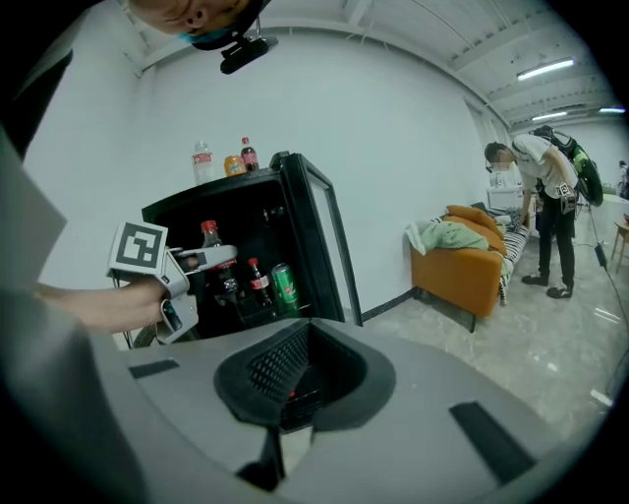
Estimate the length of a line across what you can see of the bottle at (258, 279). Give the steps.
Real span ≈ 15.4 cm
Edge pixels: (253, 258), (266, 305)
Apparent span = sqrt((266 - 253)^2 + (305 - 258)^2) = 49 px
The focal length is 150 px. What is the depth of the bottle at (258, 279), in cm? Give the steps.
Distance = focal length * real span / apparent span = 150 * 15.4 / 49 = 47.1 cm
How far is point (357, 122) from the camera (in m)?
0.866
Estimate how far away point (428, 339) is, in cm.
74.2
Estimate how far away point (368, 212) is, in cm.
96.7
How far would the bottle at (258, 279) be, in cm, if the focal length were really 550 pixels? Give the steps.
Distance = focal length * real span / apparent span = 550 * 15.4 / 49 = 172.9 cm
